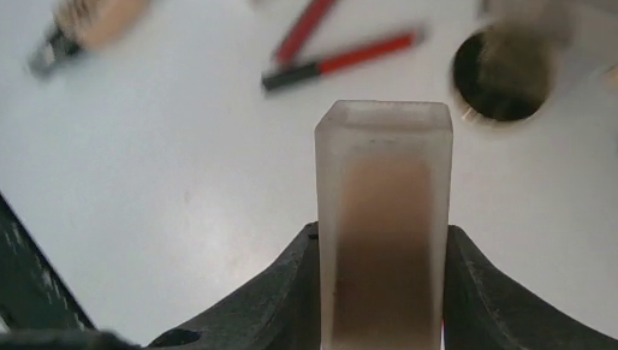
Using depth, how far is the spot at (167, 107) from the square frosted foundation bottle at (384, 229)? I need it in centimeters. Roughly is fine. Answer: The spot at (167, 107) and the square frosted foundation bottle at (384, 229) sit about 28cm from each other.
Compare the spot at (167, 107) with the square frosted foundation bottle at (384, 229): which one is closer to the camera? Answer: Of the square frosted foundation bottle at (384, 229) and the spot at (167, 107), the one nearer the lens is the square frosted foundation bottle at (384, 229).
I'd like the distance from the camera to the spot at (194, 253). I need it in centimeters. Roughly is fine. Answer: The spot at (194, 253) lies at roughly 36cm from the camera.
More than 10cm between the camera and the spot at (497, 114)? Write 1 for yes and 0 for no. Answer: 1
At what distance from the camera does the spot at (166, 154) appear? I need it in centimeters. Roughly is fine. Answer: The spot at (166, 154) appears at a camera distance of 37cm.
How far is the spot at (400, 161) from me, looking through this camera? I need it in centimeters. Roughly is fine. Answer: The z-distance from the camera to the spot at (400, 161) is 12cm.
